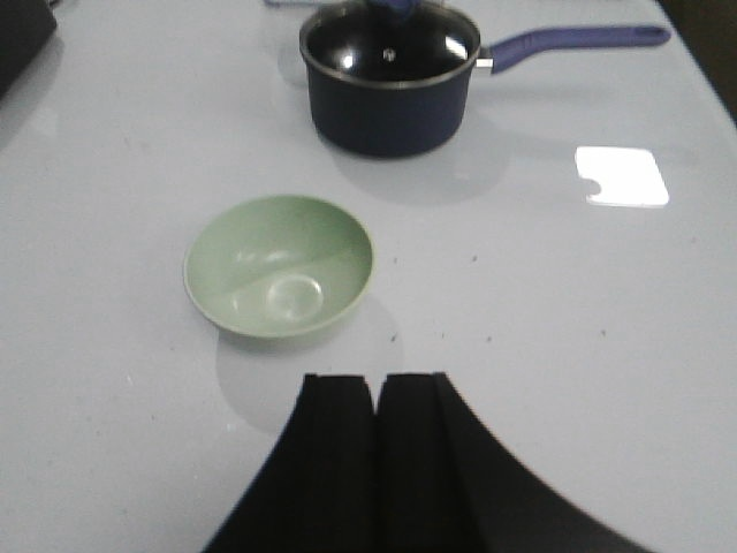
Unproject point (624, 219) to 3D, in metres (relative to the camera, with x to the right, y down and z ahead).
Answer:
(0.233, -0.039, 0.512)

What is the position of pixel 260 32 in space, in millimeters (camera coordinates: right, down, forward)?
(-130, -288, 713)

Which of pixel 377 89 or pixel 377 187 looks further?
pixel 377 187

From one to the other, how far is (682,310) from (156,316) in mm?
410

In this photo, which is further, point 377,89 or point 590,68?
point 590,68

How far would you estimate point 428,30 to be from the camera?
0.54m

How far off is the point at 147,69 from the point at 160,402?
42.4 cm

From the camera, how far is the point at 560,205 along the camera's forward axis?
523 millimetres

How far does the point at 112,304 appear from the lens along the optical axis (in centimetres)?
44.4

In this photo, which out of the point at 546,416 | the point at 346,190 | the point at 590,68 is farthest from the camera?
the point at 590,68

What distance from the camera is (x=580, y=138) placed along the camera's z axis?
585mm

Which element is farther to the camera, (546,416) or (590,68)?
(590,68)

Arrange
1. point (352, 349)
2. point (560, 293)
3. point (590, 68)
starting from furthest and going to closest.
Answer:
point (590, 68) → point (560, 293) → point (352, 349)

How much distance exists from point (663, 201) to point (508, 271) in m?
0.18

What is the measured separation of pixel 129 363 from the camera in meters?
0.41

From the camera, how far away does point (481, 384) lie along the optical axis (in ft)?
1.33

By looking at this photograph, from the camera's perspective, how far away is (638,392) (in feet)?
1.32

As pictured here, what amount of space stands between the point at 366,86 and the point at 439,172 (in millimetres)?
113

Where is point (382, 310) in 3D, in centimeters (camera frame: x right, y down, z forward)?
(1.4, 3.7, 44.5)

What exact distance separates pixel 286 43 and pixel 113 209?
1.045 ft

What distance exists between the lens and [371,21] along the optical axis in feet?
1.78

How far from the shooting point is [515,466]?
8.6 cm

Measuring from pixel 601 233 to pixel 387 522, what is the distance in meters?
0.47
